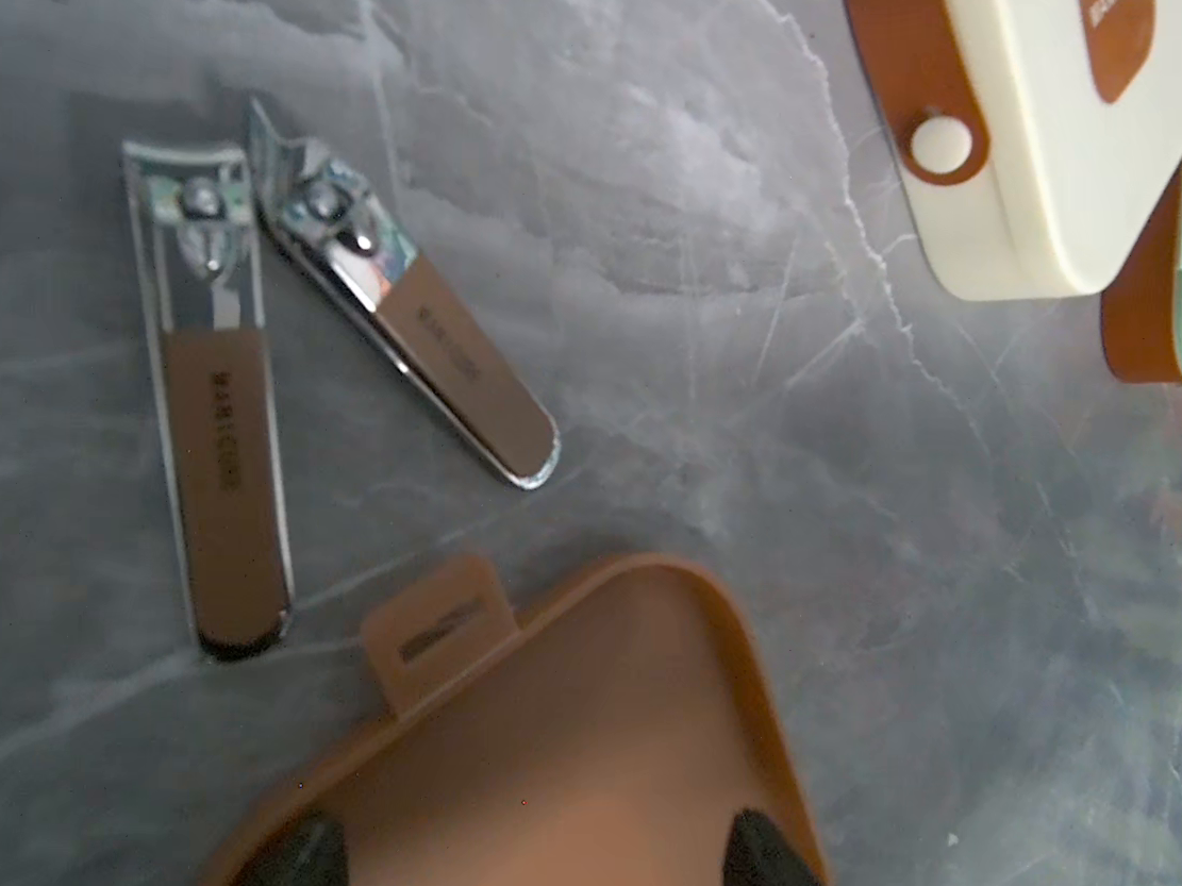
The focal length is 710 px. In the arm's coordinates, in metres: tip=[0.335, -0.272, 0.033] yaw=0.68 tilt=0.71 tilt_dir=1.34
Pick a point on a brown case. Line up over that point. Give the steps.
Brown case: pixel (563, 762)
Where the gripper would land: (479, 786)
Error right in the picture ≈ 0.016 m
Error up in the picture ≈ -0.001 m
Picture right, in the arm's axes = (cos(yaw), sin(yaw)) = (cos(0.68), sin(0.68)) = (0.778, 0.629)
Picture up, in the arm's axes = (-sin(yaw), cos(yaw)) = (-0.629, 0.778)
Move = error right · picture right + error up · picture up = 0.016 · (0.778, 0.629) + (-0.001) · (-0.629, 0.778) = (0.013, 0.009) m
Target = tip + move = (0.335, -0.272) + (0.013, 0.009) = (0.348, -0.263) m
Distance to move = √(0.013² + 0.009²) = 0.016 m
Lined up before the move (within 0.02 m)? 0.016 < 0.02, so yes
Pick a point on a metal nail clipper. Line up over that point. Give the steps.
Metal nail clipper: pixel (222, 194)
Where the gripper would land: (479, 786)
Error right in the picture ≈ -0.037 m
Error up in the picture ≈ 0.077 m
Picture right, in the arm's axes = (cos(yaw), sin(yaw)) = (cos(0.68), sin(0.68)) = (0.778, 0.629)
Picture up, in the arm's axes = (-sin(yaw), cos(yaw)) = (-0.629, 0.778)
Move = error right · picture right + error up · picture up = -0.037 · (0.778, 0.629) + 0.077 · (-0.629, 0.778) = (-0.077, 0.037) m
Target = tip + move = (0.335, -0.272) + (-0.077, 0.037) = (0.258, -0.235) m
Distance to move = √((-0.077)² + 0.037²) = 0.085 m
Lined up before the move (within 0.02 m)? 0.085 ≥ 0.02, so no
